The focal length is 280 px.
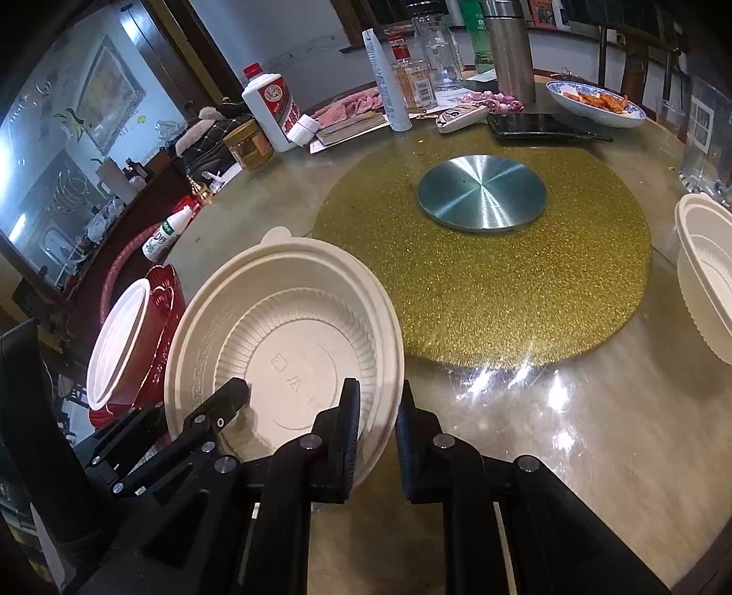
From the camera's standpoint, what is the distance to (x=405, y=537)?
0.130 metres

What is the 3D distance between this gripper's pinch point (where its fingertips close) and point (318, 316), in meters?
0.065

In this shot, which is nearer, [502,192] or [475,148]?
[502,192]

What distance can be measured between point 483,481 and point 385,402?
0.050m

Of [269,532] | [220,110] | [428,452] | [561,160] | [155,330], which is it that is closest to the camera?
[269,532]

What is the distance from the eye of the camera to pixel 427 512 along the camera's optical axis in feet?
0.444

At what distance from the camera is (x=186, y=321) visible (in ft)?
0.482

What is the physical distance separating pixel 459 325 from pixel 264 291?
12.6 centimetres

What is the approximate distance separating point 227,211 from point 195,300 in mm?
362

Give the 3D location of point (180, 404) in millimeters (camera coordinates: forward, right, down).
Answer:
(132, -114, 54)

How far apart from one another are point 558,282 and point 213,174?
27.76 inches

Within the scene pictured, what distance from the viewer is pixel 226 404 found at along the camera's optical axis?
140 millimetres

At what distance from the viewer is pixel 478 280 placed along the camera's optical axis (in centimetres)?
18.3

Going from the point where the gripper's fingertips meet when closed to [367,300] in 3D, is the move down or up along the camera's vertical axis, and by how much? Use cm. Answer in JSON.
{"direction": "up", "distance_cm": 4.2}

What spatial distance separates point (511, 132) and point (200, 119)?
0.686m

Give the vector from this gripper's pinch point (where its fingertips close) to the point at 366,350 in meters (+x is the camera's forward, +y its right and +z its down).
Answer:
(0.024, -0.005, -0.016)

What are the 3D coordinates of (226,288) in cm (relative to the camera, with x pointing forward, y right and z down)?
(15.9, -9.2, -1.6)

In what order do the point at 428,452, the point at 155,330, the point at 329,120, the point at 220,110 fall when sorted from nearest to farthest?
1. the point at 428,452
2. the point at 155,330
3. the point at 329,120
4. the point at 220,110

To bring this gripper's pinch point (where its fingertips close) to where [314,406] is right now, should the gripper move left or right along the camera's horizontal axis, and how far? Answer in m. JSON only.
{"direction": "left", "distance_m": 0.035}

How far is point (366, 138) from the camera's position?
0.364m

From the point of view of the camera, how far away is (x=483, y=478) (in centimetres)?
6.2

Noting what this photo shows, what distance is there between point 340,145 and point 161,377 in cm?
41.4

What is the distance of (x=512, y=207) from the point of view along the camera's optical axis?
20.1 cm

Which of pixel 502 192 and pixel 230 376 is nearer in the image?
pixel 230 376

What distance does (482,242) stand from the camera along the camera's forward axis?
0.649 feet

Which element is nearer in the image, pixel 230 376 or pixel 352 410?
pixel 352 410

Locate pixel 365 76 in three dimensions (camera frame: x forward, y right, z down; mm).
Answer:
(1168, -46, -1339)
